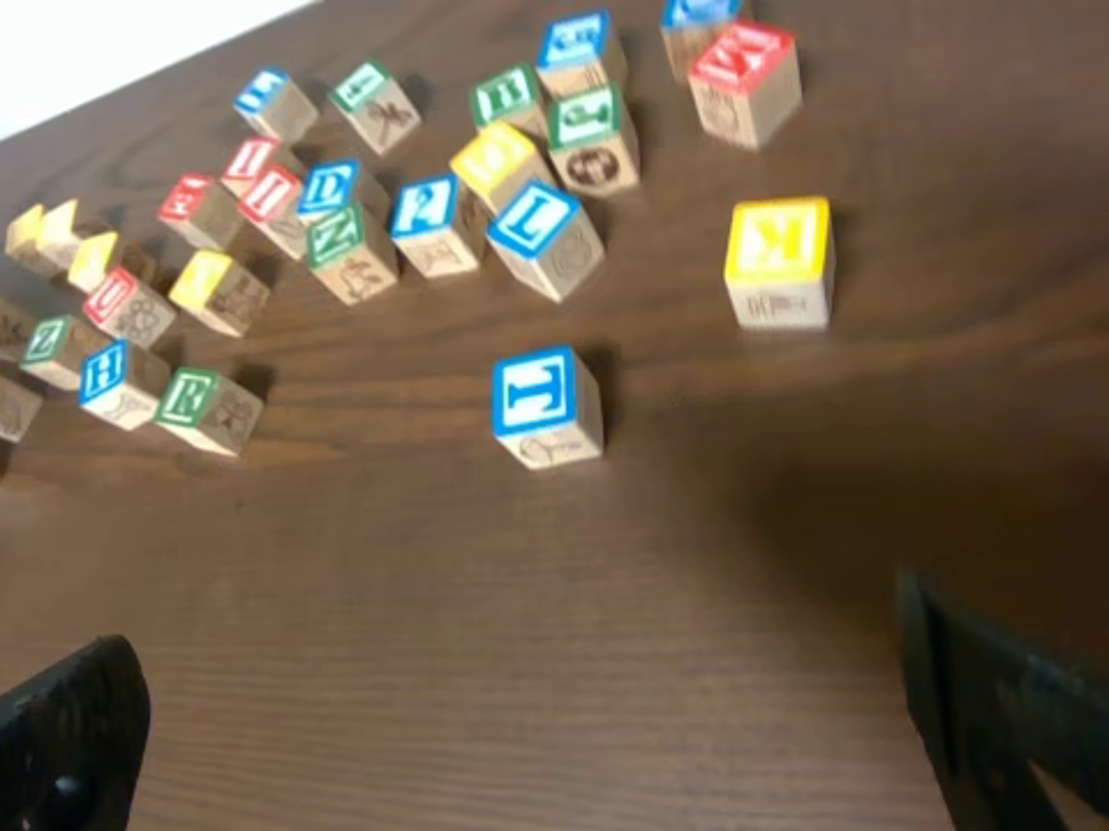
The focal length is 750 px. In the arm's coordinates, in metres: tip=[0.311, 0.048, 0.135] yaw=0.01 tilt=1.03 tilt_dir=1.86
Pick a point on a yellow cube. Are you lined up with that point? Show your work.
Yellow cube: pixel (779, 250)
Going straight down, the gripper lands at: (720, 779)
Error right in the image ~ 0.046 m
Error up in the image ~ 0.148 m
Image right, in the arm's axes = (cos(yaw), sin(yaw)) = (cos(0.01), sin(0.01)) = (1.000, 0.010)
Image up, in the arm's axes = (-sin(yaw), cos(yaw)) = (-0.010, 1.000)
Move = error right * image right + error up * image up = 0.046 * (1.000, 0.010) + 0.148 * (-0.010, 1.000) = (0.045, 0.148) m
New position = tip + move = (0.311, 0.048) + (0.045, 0.148) = (0.356, 0.196) m
Distance to move = sqrt(0.045**2 + 0.148**2) = 0.155 m
Lined up (within 0.02 m)? 0.155 >= 0.02, so no
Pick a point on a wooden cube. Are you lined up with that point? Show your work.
Wooden cube: pixel (544, 400)
Going straight down, the gripper lands at: (720, 779)
Error right in the image ~ -0.036 m
Error up in the image ~ 0.113 m
Image right, in the arm's axes = (cos(yaw), sin(yaw)) = (cos(0.01), sin(0.01)) = (1.000, 0.010)
Image up, in the arm's axes = (-sin(yaw), cos(yaw)) = (-0.010, 1.000)
Move = error right * image right + error up * image up = -0.036 * (1.000, 0.010) + 0.113 * (-0.010, 1.000) = (-0.037, 0.113) m
New position = tip + move = (0.311, 0.048) + (-0.037, 0.113) = (0.274, 0.161) m
Distance to move = sqrt((-0.037)**2 + 0.113**2) = 0.119 m
Lined up (within 0.02 m)? 0.119 >= 0.02, so no
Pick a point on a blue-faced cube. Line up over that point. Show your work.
Blue-faced cube: pixel (544, 238)
Going straight down, the gripper lands at: (720, 779)
Error right in the image ~ -0.033 m
Error up in the image ~ 0.182 m
Image right, in the arm's axes = (cos(yaw), sin(yaw)) = (cos(0.01), sin(0.01)) = (1.000, 0.010)
Image up, in the arm's axes = (-sin(yaw), cos(yaw)) = (-0.010, 1.000)
Move = error right * image right + error up * image up = -0.033 * (1.000, 0.010) + 0.182 * (-0.010, 1.000) = (-0.035, 0.182) m
New position = tip + move = (0.311, 0.048) + (-0.035, 0.182) = (0.276, 0.230) m
Distance to move = sqrt((-0.035)**2 + 0.182**2) = 0.185 m
Lined up to begin with (within 0.02 m)? 0.185 >= 0.02, so no
